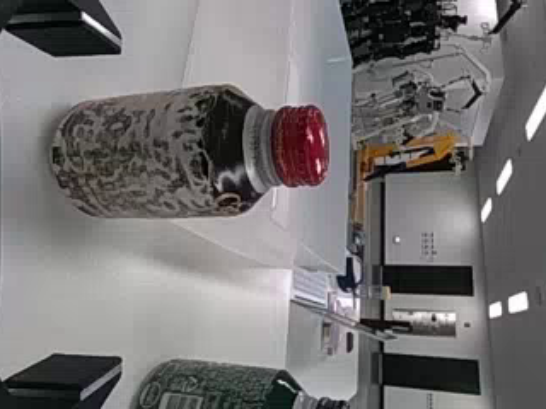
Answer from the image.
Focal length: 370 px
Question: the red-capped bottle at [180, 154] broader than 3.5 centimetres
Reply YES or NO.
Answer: YES

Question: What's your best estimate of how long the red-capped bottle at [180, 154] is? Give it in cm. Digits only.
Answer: 13.2

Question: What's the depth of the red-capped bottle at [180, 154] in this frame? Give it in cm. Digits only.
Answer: 15.8

